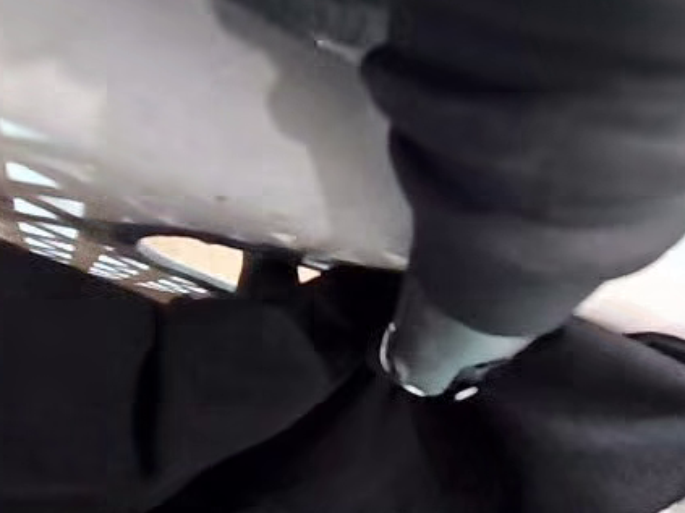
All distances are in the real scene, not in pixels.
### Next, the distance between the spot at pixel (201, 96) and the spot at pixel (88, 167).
Approx. 26 millimetres.

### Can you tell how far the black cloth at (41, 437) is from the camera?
Approx. 84 millimetres.

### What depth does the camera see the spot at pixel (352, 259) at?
Approx. 104 millimetres.

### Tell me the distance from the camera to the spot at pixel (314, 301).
Approx. 102 millimetres.

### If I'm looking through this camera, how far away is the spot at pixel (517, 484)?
Approx. 112 millimetres.

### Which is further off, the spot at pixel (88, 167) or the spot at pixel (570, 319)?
The spot at pixel (570, 319).

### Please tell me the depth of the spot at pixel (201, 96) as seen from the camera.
Approx. 79 millimetres.

